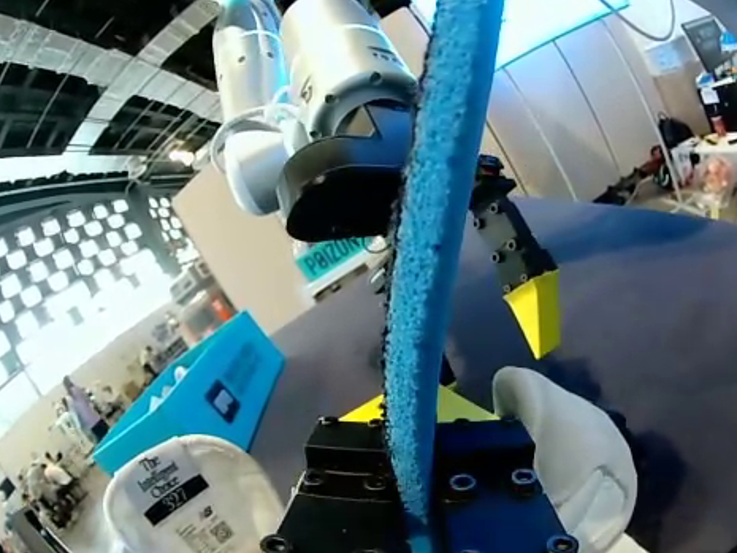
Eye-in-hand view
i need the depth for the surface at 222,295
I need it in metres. About 3.925 m
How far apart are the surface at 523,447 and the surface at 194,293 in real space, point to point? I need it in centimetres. About 453.5 cm
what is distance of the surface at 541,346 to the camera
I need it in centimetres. About 14.0 cm
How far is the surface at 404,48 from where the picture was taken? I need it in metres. About 1.713 m
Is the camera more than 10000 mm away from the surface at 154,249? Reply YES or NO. NO
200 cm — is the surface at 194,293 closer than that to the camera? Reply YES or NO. NO
